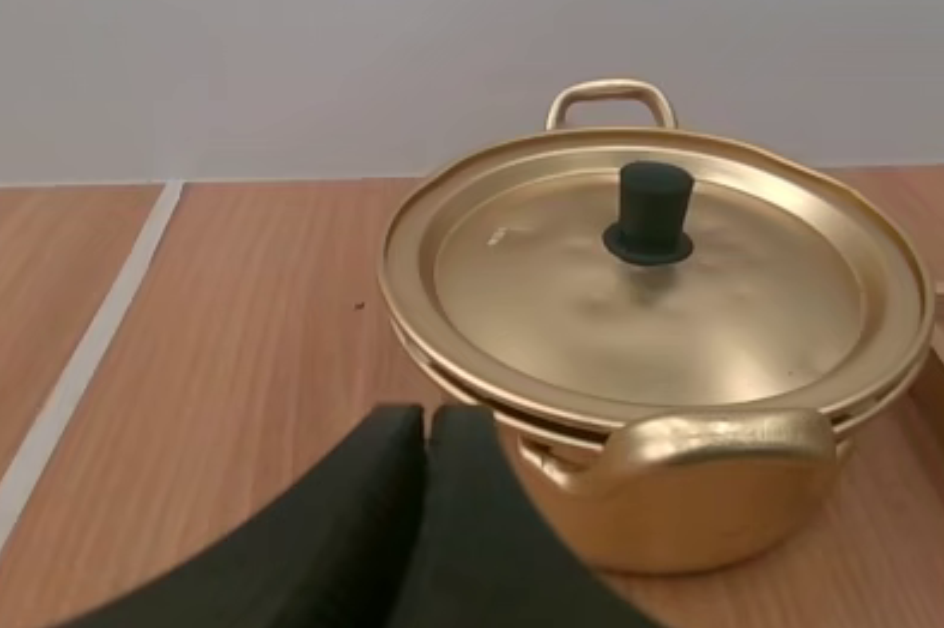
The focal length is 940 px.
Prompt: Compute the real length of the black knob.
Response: 32 millimetres

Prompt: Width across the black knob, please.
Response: 20 millimetres

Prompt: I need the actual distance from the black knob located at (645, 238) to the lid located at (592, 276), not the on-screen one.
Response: 20 millimetres

